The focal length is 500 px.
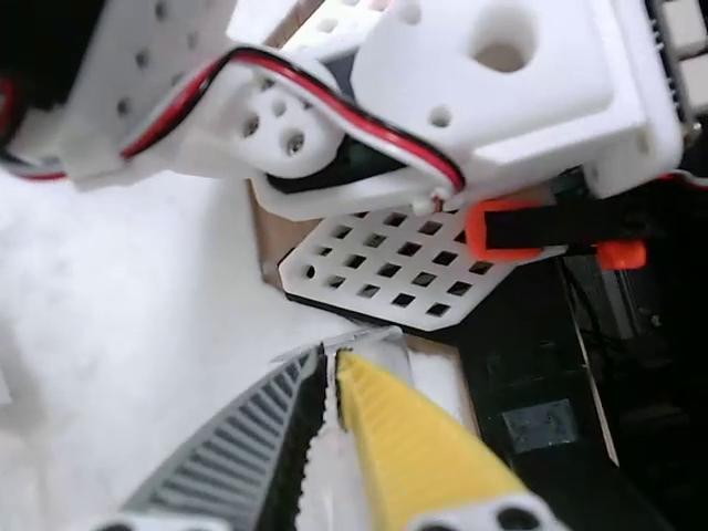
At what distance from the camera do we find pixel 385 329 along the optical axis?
0.567 ft

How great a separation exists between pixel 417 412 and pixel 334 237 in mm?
73

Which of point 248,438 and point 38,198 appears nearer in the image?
point 248,438

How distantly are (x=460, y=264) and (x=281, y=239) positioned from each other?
0.061 m

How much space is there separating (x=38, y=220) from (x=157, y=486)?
138mm

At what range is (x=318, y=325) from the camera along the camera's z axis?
6.91 inches

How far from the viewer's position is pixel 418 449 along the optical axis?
0.094 metres

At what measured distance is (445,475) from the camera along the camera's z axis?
87mm

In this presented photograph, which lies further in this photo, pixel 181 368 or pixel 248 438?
pixel 181 368

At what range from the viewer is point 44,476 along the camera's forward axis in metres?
0.182

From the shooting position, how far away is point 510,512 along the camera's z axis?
77 mm

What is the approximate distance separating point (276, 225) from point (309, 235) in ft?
0.051

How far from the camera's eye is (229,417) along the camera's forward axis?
0.100 meters

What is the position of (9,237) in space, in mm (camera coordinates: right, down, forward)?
(-126, -11, 182)

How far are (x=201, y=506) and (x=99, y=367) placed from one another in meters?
0.121

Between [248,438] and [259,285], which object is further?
[259,285]

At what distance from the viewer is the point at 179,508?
0.078 meters

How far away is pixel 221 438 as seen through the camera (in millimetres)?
94

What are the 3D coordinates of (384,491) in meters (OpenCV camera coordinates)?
(0.005, 0.038, 0.085)

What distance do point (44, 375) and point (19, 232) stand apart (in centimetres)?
5.2

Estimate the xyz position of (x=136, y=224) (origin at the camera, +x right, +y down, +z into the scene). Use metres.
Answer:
(-0.078, -0.015, 0.178)
